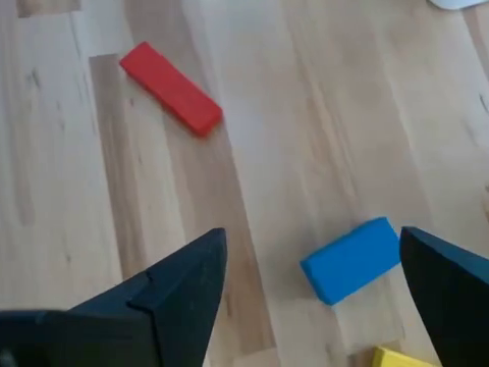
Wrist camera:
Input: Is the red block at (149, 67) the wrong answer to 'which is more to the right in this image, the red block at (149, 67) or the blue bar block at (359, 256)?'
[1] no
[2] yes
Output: 2
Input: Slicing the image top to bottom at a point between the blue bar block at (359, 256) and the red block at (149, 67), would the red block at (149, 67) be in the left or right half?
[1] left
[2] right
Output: 1
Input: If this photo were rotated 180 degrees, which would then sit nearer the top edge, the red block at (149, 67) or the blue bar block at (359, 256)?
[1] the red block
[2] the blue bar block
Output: 2
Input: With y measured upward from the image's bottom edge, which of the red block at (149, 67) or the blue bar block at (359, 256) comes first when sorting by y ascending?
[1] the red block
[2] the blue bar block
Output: 2
